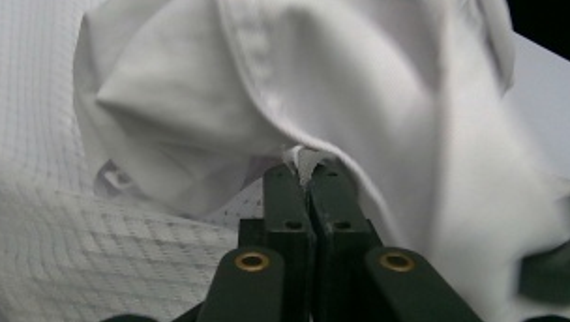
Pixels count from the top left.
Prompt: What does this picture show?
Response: A dark two-fingered gripper is pinching a piece of crumpled white fabric, with white textured, mesh-like cloth beside it.

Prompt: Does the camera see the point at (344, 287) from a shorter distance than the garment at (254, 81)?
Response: Yes.

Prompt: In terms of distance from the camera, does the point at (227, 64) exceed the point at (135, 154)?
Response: No.

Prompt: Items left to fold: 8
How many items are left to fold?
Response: 8 items

